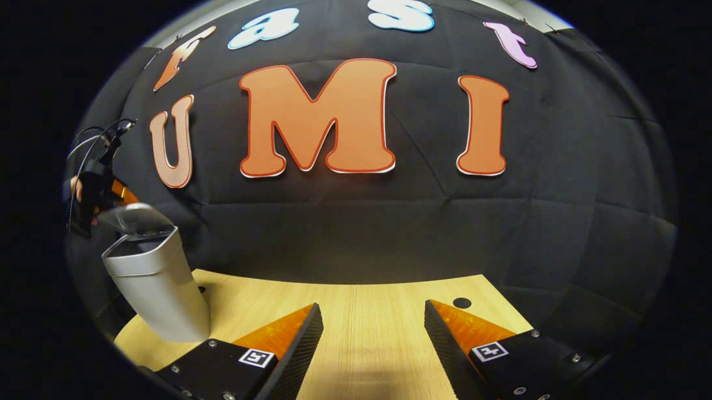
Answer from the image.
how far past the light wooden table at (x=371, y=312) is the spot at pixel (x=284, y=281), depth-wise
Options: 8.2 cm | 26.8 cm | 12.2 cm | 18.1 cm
12.2 cm
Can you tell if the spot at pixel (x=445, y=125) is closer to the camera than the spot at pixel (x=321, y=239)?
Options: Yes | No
Yes
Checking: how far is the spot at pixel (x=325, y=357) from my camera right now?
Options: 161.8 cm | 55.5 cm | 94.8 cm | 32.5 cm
32.5 cm
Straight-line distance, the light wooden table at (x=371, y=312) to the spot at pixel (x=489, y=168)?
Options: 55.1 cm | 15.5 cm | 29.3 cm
55.1 cm
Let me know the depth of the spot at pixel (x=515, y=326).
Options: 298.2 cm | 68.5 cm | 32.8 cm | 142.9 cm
32.8 cm
